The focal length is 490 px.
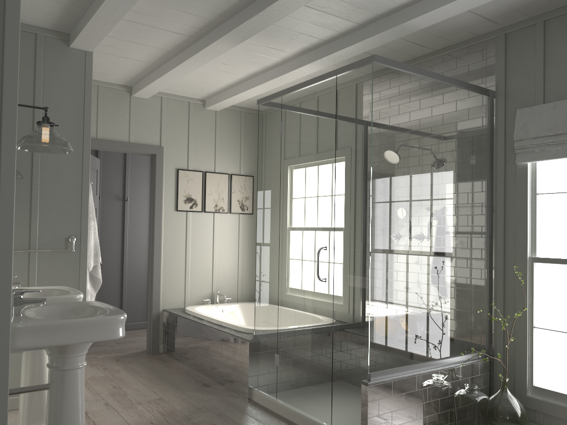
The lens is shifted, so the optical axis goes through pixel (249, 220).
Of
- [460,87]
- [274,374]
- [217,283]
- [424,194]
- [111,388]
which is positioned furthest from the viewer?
[217,283]

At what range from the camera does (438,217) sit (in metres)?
3.20

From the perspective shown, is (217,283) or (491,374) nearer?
(491,374)

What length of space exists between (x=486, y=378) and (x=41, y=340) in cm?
291

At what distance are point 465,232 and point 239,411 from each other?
6.70ft

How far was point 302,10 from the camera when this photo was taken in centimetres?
324

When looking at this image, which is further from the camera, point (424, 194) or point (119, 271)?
point (119, 271)

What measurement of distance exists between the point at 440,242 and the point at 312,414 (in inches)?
55.7

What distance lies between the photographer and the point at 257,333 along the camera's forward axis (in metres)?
3.80

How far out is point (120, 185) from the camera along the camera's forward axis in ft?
20.7

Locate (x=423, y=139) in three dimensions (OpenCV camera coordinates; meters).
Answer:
(1.12, -0.52, 3.12)

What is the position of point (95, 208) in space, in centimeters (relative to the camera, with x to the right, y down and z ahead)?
(-173, -13, 549)

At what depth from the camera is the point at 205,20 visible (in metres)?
3.43

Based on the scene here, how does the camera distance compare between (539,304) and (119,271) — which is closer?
(539,304)

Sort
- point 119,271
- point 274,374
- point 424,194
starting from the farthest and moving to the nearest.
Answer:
point 119,271
point 274,374
point 424,194

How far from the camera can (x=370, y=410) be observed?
2777mm

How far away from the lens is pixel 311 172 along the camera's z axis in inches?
131

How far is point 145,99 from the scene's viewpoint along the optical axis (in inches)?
202

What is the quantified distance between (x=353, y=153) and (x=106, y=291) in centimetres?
425

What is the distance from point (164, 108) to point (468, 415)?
3.97 meters

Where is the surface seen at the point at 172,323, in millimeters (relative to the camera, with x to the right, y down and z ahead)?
(-788, 1060, 5017)

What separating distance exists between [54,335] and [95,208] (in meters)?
3.50

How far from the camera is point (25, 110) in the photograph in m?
3.56
